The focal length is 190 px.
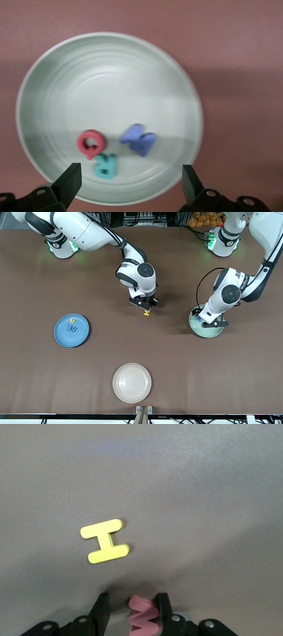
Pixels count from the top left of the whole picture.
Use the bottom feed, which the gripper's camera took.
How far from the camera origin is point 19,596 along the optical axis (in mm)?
160

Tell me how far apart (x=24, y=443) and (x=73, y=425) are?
41mm

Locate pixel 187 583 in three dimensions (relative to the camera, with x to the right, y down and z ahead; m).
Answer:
(0.038, 0.044, 0.151)

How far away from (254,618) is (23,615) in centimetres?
19.7

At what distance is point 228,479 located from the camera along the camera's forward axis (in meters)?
0.141

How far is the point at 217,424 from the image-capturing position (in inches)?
5.39

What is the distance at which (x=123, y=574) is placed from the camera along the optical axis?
0.502 feet

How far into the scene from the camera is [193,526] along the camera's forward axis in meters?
0.146

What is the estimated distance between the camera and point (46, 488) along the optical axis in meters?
0.149

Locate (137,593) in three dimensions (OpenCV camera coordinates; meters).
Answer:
(-0.003, 0.053, 0.154)

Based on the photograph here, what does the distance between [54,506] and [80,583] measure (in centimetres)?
6.6

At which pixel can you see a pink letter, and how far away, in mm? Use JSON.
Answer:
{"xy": [143, 620], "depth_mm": 149}

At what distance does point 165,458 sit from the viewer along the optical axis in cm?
14.2

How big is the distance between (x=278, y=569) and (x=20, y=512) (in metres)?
0.213

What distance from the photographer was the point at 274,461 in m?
0.137
